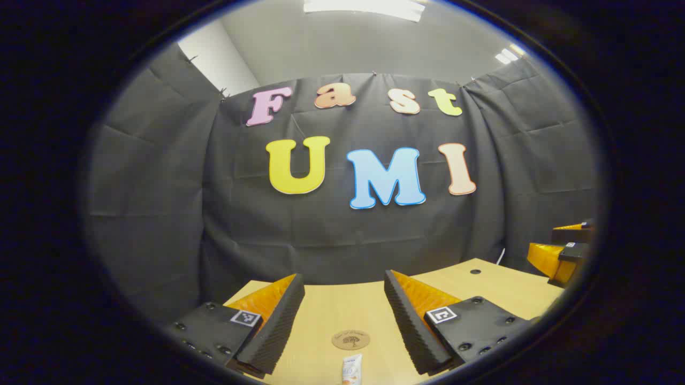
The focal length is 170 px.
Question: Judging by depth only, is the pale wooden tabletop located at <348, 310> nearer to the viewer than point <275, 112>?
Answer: Yes.

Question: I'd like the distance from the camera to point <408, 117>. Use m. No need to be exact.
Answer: About 0.95 m.

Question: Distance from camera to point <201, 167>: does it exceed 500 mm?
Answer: Yes.

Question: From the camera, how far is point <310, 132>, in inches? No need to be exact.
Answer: About 38 in.

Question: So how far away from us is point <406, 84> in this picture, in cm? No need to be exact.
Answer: About 99 cm.

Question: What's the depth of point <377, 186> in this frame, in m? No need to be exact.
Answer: About 0.90 m.

